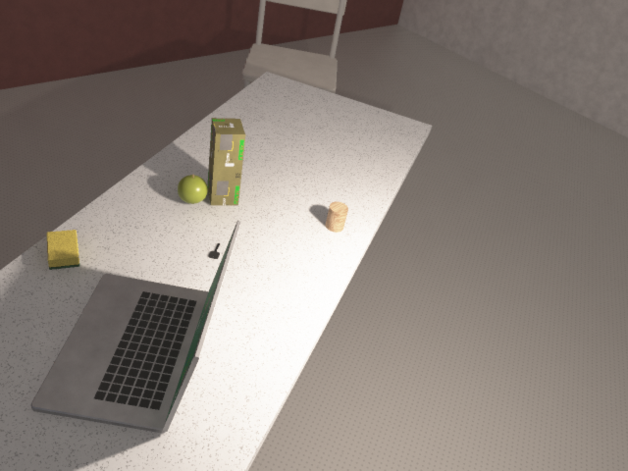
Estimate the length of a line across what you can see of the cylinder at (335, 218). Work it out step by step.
Actual size: about 7.3 cm
Edges: (333, 230), (340, 202)
Apparent size = sqrt((340 - 333)^2 + (230 - 202)^2) = 29 px
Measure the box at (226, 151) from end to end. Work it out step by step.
Actual size: about 21.7 cm
Edges: (223, 205), (228, 119)
Apparent size = sqrt((228 - 223)^2 + (205 - 119)^2) = 86 px
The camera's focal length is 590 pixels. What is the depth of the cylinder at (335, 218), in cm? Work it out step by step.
Depth = focal length * actual size / apparent size = 590 * 7.3 / 29 = 148.5 cm
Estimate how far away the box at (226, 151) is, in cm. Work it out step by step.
Depth = focal length * actual size / apparent size = 590 * 21.7 / 86 = 148.9 cm
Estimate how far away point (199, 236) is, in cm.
137.3
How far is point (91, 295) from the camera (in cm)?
116.2
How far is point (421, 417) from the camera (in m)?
1.92
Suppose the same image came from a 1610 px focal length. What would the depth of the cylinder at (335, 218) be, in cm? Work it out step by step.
Depth = focal length * actual size / apparent size = 1610 * 7.3 / 29 = 405.3 cm
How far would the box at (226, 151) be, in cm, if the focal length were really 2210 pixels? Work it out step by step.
Depth = focal length * actual size / apparent size = 2210 * 21.7 / 86 = 557.6 cm
